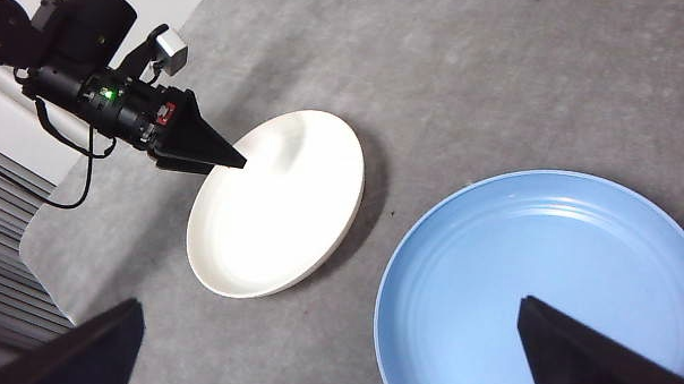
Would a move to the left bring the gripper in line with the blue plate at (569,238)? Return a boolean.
false
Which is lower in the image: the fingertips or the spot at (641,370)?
the spot at (641,370)
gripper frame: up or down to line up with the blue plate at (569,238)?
down
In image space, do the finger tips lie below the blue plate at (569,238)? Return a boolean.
true
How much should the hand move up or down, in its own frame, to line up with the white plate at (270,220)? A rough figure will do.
down: 130 mm
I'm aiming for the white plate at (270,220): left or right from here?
left
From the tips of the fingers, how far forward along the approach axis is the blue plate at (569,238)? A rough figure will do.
200 mm
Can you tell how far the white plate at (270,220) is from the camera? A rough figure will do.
485 mm
